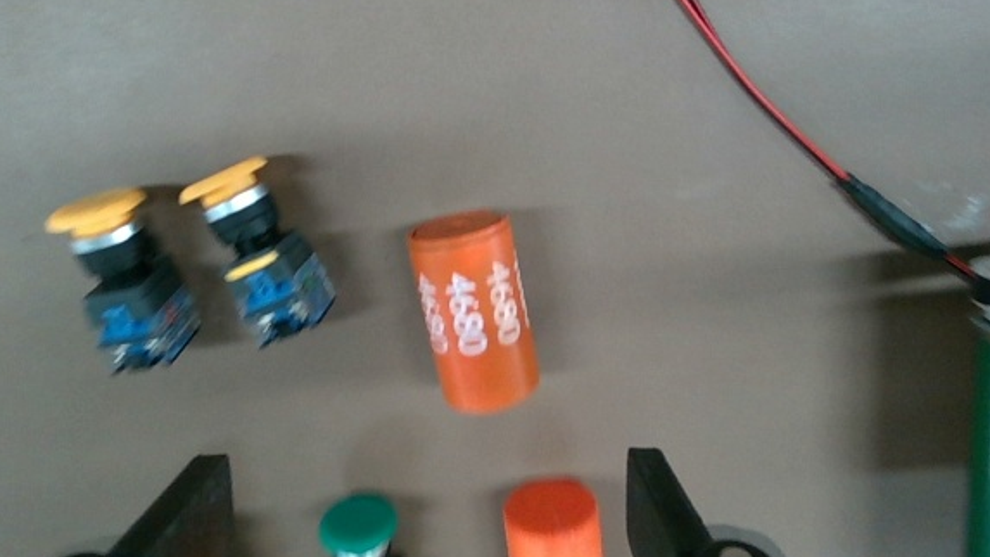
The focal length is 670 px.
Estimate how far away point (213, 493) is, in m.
0.140
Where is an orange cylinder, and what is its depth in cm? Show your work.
Location: (558, 549)
Edges: (508, 553), (601, 547)
Apparent size = √((601 - 508)² + (553 - 547)²) = 93 px
Actual size ≈ 4.4 cm
Distance = focal length · actual size / apparent size = 670 · 4.4 / 93 = 31.7 cm
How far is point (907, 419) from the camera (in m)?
0.326
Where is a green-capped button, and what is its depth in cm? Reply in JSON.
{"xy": [360, 535], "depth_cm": 32.3}
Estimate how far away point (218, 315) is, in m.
0.331
